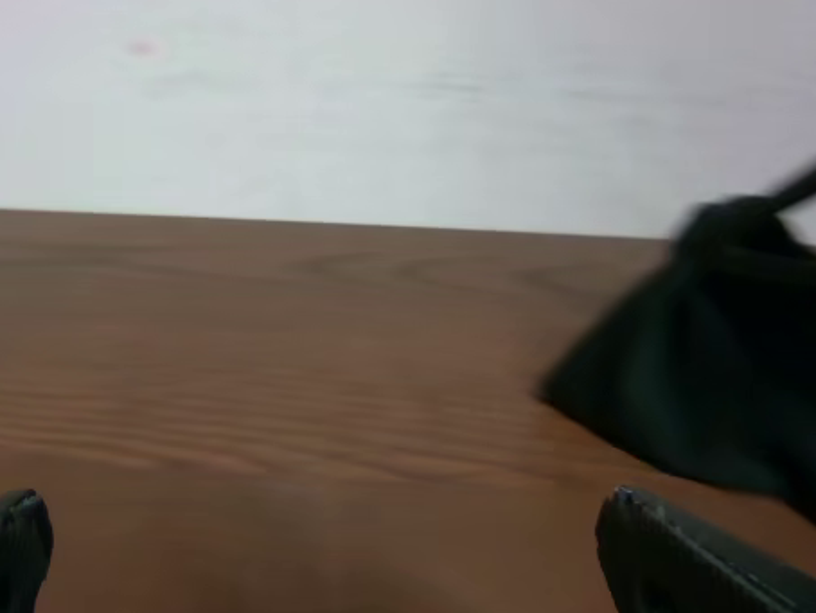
**Q: how far are the fingertips from the fabric located at column 728, row 376?
A: 12.8 cm
B: 8.5 cm
C: 29.5 cm
D: 19.5 cm**
C

